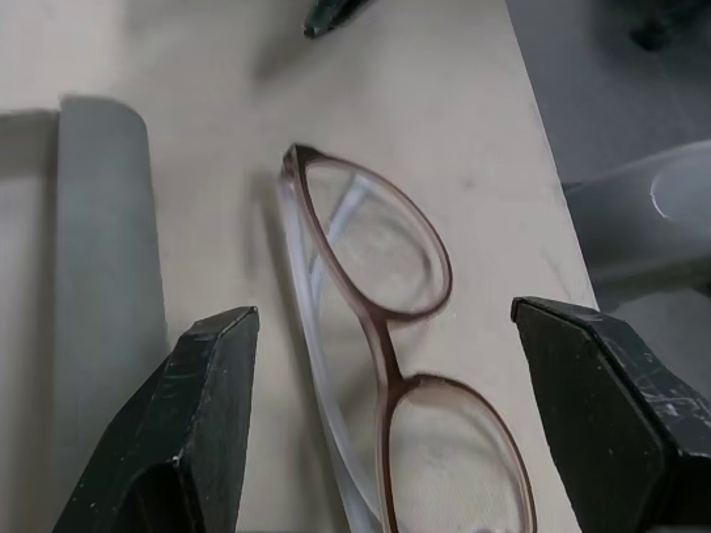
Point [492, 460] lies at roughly 129 millimetres from the camera.
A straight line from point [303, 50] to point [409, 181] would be 60 millimetres long.
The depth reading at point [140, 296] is 106 millimetres.
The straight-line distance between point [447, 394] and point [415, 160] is 72 millimetres.
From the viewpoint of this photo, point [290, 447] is 123 millimetres away.
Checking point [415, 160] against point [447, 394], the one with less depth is point [447, 394].
